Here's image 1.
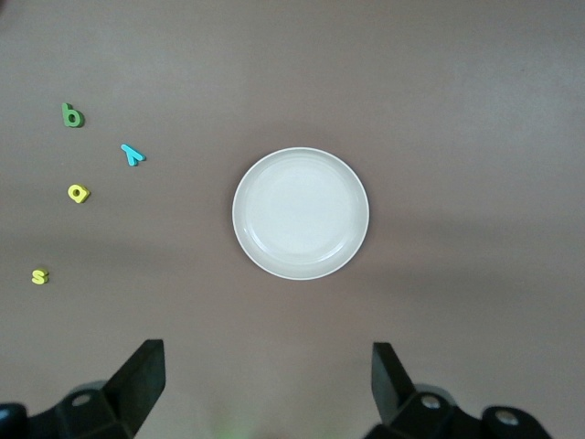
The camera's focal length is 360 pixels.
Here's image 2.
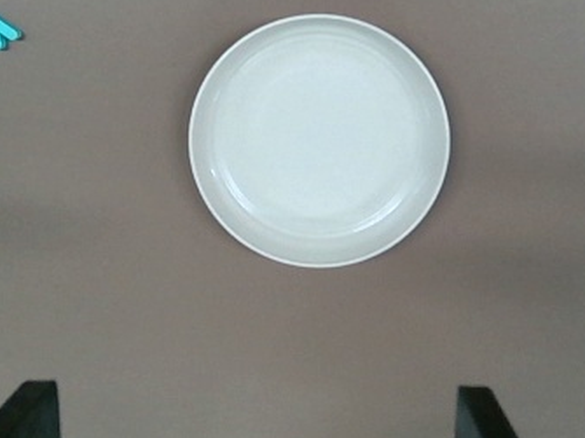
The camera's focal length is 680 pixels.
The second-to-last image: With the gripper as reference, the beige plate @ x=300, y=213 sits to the right.
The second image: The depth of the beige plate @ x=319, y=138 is 21.0in.
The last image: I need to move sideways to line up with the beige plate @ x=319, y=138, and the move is 0.9in to the right.
